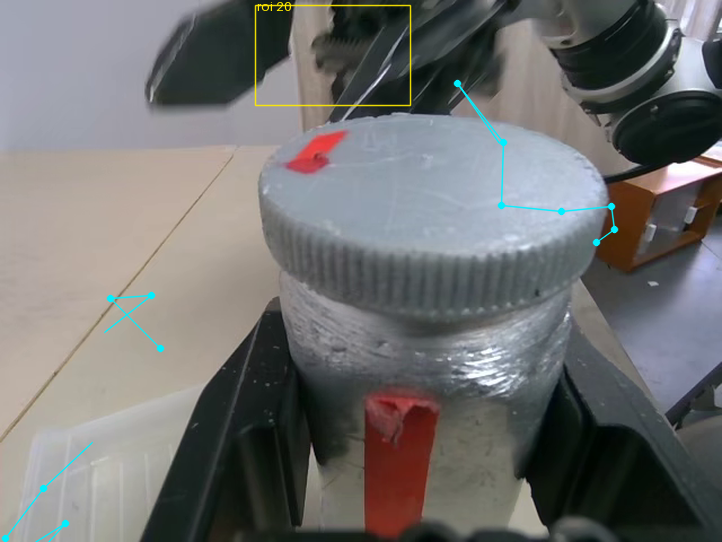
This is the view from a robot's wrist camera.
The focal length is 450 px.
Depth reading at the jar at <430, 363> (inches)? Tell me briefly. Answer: Estimated at 2.2 in.
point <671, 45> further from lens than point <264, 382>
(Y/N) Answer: Y
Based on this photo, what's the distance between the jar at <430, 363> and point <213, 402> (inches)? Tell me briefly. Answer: About 1.2 in apart.
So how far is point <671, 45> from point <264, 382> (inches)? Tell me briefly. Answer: Close to 12.5 in.
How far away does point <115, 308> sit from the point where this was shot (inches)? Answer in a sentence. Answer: It's roughly 13.8 in from the lens.
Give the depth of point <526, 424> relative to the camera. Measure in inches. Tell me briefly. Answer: About 2.6 in from the camera.
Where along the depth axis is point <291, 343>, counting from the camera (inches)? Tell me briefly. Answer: 2.7 in, roughly.
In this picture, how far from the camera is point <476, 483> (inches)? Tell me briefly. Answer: About 2.7 in.
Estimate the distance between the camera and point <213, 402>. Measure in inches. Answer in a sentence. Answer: The camera is 2.5 in from point <213, 402>.
